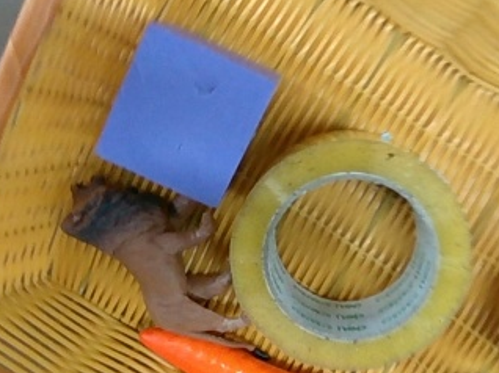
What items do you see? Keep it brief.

Blue-purple block, toy animal, tape roll, orange object, woven basket

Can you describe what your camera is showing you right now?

I'm looking down into a yellow woven basket with a few items in it. There's a blue-purple square block, a brown toy animal with a dark mane, and a large roll of clear yellowish tape. Part of something bright orange shows at the bottom edge.

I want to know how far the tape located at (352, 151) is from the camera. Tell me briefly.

About 0.267 m.

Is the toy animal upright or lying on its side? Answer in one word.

Lying

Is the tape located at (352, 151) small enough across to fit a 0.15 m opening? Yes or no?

yes

